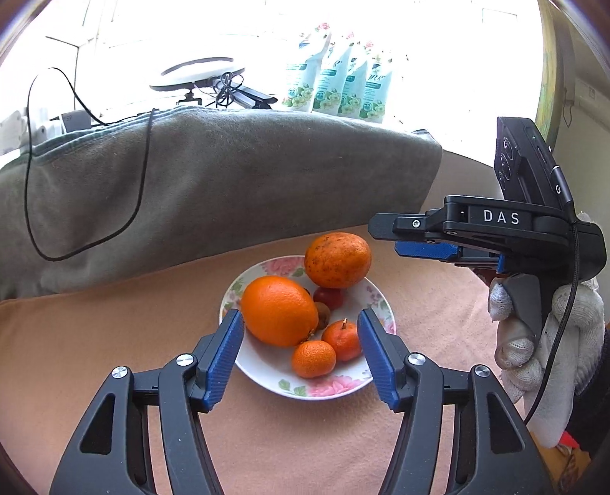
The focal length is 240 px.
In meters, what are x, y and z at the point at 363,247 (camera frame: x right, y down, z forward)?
(0.060, 0.000, 0.237)

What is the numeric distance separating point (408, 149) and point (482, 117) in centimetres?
189.9

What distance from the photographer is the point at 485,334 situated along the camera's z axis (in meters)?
0.253

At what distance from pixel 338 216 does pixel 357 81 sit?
0.322m

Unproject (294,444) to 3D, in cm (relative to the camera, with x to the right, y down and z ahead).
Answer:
(-0.8, 16.1, 14.4)

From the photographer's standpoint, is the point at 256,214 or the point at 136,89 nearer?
the point at 256,214

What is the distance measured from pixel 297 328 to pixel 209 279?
0.459 feet

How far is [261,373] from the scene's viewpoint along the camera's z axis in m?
0.176

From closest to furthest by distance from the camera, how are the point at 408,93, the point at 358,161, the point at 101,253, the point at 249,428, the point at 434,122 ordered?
the point at 249,428
the point at 101,253
the point at 358,161
the point at 408,93
the point at 434,122

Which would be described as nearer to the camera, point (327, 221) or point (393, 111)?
point (327, 221)

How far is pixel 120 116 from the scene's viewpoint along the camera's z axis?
1.774 ft

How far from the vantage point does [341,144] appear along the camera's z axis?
287 millimetres

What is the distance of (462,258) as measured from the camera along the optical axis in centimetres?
18.3

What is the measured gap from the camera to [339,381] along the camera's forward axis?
18.0 cm

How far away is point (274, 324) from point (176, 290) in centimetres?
14.3

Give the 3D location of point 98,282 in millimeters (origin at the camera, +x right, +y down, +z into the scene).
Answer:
(-254, 42, 206)

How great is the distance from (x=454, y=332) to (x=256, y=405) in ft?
0.844

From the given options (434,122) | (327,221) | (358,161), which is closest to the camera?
(358,161)

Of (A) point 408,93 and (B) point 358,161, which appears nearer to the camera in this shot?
(B) point 358,161

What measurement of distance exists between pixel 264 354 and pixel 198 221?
0.510 ft

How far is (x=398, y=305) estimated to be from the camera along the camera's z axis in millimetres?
288

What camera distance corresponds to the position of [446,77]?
1151 mm

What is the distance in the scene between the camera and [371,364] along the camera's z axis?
0.293 feet
